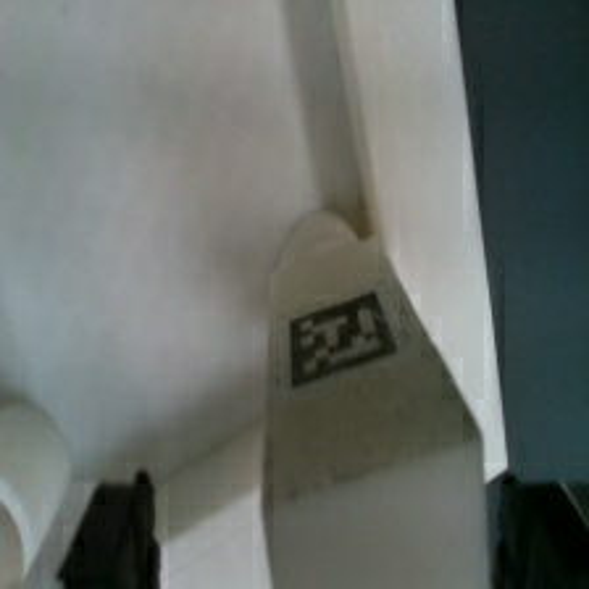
### checking depth order, the spot at pixel (542,419) or the spot at pixel (206,214) nearer the camera?
the spot at pixel (206,214)

### checking depth order, the spot at pixel (211,98) or the spot at pixel (295,379) nearer the camera?
the spot at pixel (295,379)

### Depth estimate for the spot at pixel (285,269), please.
12.2 centimetres

### Estimate the camera's range to the spot at pixel (111,53).
12.8 centimetres

### From the camera, how far is the spot at pixel (471,306)?
12.2 centimetres

### Length of the straight line joining the spot at pixel (471,306) and the spot at pixel (111,53)?
11.6 centimetres

